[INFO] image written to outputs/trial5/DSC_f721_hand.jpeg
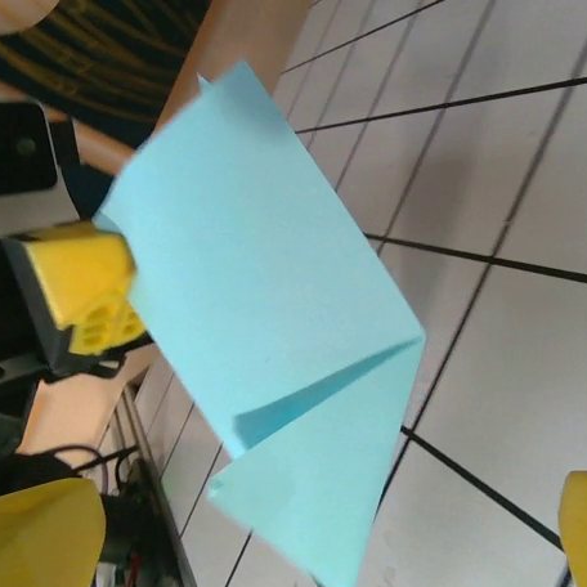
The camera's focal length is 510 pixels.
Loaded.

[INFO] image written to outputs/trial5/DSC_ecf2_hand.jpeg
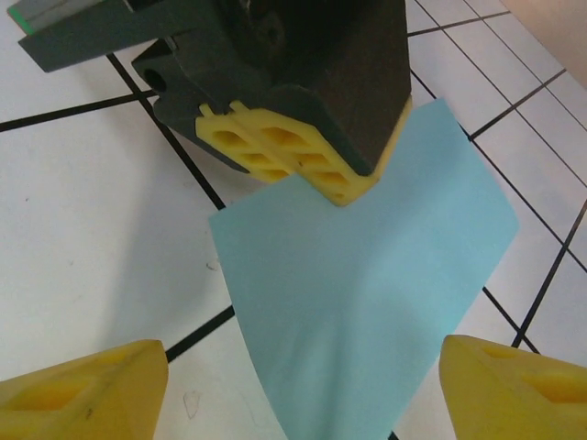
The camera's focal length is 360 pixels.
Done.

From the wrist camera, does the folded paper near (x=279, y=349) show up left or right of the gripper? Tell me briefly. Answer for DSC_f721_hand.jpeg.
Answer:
I'm going with left.
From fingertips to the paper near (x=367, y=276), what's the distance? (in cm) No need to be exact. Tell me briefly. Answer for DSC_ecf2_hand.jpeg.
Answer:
About 7 cm from the paper near (x=367, y=276).
